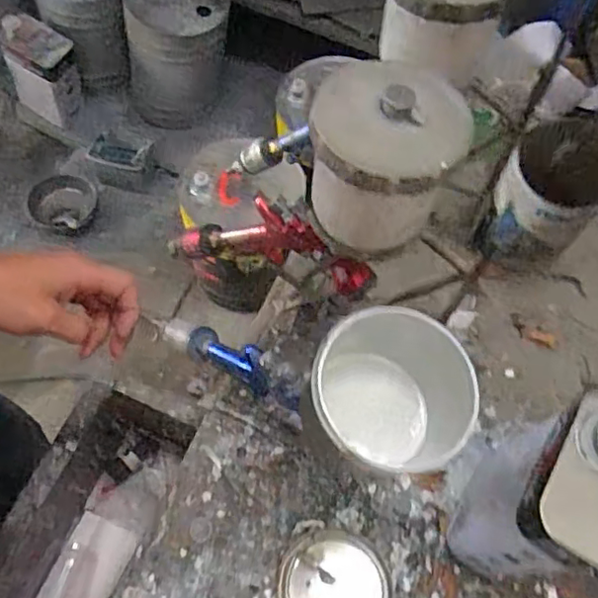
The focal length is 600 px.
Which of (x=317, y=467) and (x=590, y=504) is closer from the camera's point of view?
(x=590, y=504)

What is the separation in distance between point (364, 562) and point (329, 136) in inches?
14.18

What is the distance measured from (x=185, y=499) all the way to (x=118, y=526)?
0.208 m

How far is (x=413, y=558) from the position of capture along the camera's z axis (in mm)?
537

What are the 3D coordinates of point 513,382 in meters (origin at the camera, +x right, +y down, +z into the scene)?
(0.222, 0.086, 0.631)

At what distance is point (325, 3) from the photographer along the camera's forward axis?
162.4 centimetres

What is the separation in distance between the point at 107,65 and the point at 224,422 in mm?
1376

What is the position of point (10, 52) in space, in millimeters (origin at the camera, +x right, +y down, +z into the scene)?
(-758, -646, 1546)

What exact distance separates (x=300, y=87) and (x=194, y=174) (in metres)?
0.357

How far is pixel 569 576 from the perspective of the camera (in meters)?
0.541

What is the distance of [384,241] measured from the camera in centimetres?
43.0

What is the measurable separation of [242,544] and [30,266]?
0.988 ft

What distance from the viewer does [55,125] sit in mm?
1667

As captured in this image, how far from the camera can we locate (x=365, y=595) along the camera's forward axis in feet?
1.665

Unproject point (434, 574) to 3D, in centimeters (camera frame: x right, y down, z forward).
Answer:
(12.0, 24.5, 53.4)

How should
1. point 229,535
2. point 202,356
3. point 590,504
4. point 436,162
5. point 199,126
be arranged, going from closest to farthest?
point 436,162 < point 590,504 < point 229,535 < point 202,356 < point 199,126

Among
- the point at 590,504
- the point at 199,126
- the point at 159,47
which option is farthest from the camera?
the point at 199,126

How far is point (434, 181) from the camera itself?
36.9 centimetres

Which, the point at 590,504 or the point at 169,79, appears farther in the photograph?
the point at 169,79

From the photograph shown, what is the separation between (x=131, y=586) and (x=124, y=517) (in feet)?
0.731

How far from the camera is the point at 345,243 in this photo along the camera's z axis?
1.476ft

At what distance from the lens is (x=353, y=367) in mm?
436

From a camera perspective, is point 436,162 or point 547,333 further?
point 547,333
